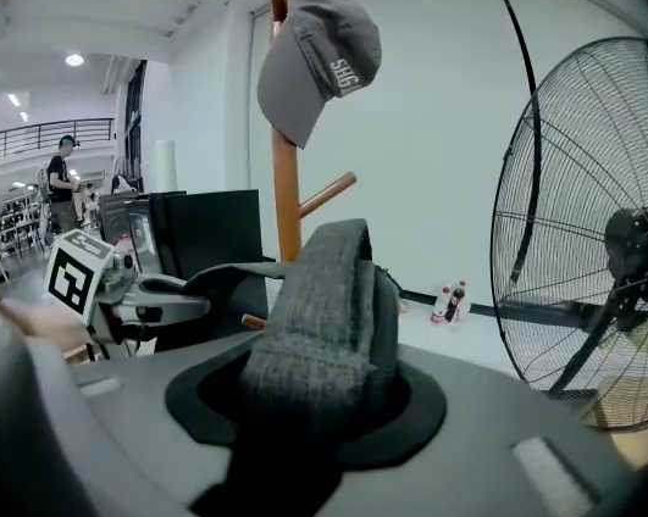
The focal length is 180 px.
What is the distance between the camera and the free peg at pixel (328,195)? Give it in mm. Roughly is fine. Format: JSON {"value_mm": 236}
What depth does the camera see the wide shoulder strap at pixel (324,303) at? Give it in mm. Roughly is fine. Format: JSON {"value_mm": 78}
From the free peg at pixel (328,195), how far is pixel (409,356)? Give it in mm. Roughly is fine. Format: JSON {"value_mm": 208}
